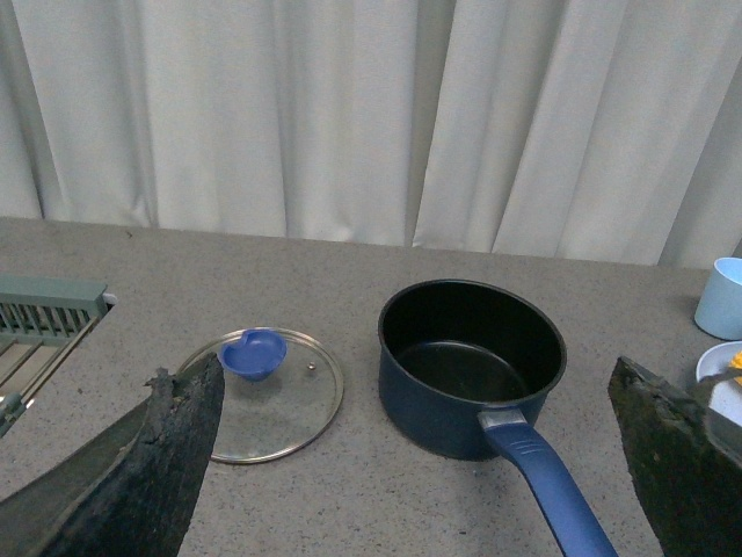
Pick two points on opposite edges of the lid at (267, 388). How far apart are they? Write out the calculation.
Real span ≈ 12.5 cm
Opposite edges: (247, 329), (289, 452)
Apparent span = √((289 - 247)² + (452 - 329)²) = 130 px
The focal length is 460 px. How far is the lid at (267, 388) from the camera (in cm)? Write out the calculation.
Distance from the camera = focal length × real span / apparent span = 460 × 12.5 / 130 = 44.2 cm
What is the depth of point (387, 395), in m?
0.42
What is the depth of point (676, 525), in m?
0.08
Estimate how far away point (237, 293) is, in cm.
59.7
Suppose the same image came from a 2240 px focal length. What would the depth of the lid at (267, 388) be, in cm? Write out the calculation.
Distance from the camera = focal length × real span / apparent span = 2240 × 12.5 / 130 = 215.4 cm
